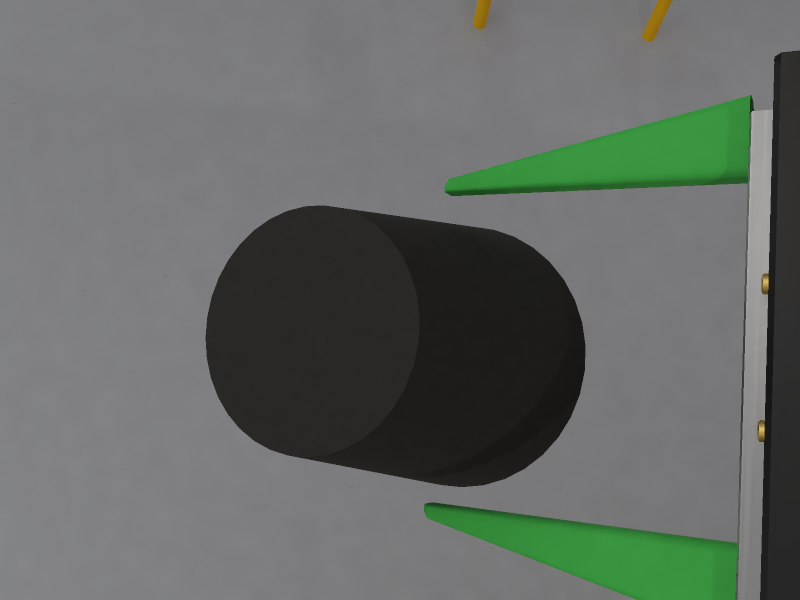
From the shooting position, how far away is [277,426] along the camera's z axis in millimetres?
218

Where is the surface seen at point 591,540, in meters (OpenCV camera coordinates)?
(0.048, 0.061, 0.223)

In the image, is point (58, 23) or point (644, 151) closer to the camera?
point (644, 151)

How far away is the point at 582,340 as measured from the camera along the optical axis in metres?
0.28

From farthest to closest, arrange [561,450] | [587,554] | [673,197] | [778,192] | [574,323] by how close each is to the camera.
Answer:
[673,197] > [561,450] > [574,323] > [587,554] > [778,192]

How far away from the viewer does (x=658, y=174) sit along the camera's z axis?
0.743 feet

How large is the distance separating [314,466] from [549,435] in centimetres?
115.2

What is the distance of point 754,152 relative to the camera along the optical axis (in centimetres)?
21.6

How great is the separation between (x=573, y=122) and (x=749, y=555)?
1678 millimetres

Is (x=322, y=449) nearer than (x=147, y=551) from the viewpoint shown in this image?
Yes

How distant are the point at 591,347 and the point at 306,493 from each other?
0.56 metres

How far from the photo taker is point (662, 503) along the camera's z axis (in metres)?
1.42

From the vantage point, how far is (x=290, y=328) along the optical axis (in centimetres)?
22.0

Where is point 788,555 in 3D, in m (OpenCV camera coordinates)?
(0.085, 0.056, 0.193)

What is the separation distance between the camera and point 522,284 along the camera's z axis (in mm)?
258

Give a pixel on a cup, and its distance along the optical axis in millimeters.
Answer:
[395, 345], 206 millimeters

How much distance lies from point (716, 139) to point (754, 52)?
6.403ft

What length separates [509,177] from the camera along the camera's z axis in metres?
0.24
